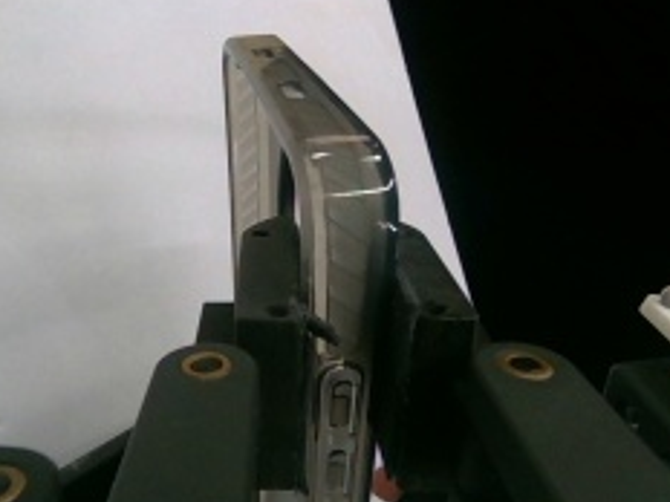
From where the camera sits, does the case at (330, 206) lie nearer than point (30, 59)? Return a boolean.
true
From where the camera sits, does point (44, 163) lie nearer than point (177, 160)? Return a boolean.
true
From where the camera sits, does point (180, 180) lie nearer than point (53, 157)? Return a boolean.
false
